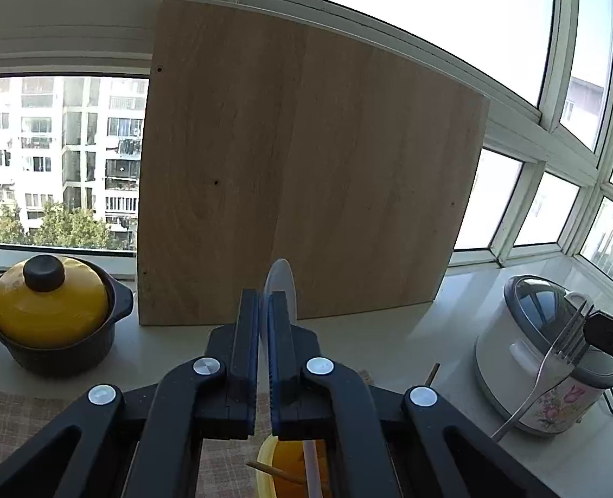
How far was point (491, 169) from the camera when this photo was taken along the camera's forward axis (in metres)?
0.770

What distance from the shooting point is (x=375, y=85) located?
1.318ft

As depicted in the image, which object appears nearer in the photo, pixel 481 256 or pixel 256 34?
pixel 256 34

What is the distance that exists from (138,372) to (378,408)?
365mm

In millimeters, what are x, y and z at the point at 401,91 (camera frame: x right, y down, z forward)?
(140, -216, 422)

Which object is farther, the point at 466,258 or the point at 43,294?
the point at 466,258

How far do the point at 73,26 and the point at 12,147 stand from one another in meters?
0.218

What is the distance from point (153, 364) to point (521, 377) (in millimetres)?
482

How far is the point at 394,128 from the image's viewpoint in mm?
441

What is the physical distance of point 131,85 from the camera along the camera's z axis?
364 millimetres

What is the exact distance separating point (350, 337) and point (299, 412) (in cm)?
46.0

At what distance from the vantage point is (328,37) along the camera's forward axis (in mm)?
347

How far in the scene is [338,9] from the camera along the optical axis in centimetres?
39.8

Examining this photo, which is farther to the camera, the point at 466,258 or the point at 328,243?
the point at 466,258

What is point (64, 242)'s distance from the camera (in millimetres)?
443

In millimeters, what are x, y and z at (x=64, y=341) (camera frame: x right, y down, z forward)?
(-239, 102, 264)

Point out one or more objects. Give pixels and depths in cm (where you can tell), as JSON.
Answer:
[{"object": "yellow-lidded pot", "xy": [51, 307], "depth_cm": 26.7}, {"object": "wooden board", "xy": [303, 166], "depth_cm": 40.9}, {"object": "table", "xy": [439, 350], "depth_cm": 52.9}, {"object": "metal fork", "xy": [555, 361]}, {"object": "white spoon", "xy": [280, 277]}, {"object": "chopstick", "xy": [276, 472], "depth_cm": 16.9}]

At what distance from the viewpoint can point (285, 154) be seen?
392 mm
